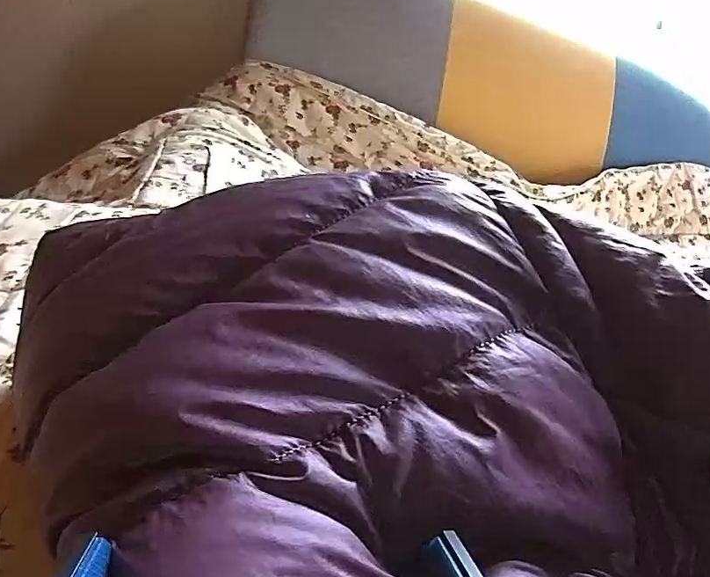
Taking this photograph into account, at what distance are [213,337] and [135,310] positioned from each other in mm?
30

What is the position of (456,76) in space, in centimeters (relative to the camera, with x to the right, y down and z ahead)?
(21.0, -42.7, 101.8)

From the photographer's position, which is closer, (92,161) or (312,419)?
(312,419)

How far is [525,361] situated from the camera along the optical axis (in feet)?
0.45

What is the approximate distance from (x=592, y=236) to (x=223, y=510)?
14.4 cm

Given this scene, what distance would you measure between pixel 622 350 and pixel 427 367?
72 millimetres

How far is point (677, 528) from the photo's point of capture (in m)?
0.13

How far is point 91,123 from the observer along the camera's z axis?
133.0cm

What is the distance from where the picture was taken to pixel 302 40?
989 millimetres

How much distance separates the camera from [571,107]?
105.0 cm

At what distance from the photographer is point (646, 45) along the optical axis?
4.063 ft

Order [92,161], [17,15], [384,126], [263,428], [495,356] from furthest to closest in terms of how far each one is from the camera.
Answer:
1. [17,15]
2. [384,126]
3. [92,161]
4. [495,356]
5. [263,428]

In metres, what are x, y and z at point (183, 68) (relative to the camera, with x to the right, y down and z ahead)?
(-0.414, -0.592, 1.286)

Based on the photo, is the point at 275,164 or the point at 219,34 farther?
the point at 219,34

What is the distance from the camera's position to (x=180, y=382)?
107 mm

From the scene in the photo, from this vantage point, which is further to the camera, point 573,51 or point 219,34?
point 219,34

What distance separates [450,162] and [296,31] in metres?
0.39

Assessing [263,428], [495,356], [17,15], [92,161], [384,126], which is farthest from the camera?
[17,15]

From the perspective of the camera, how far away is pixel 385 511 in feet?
0.34

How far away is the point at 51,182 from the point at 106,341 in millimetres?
741

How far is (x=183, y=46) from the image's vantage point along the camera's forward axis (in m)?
1.26

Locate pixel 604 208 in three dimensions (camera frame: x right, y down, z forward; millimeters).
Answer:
(535, -193, 1074)

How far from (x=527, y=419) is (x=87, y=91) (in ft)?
4.93
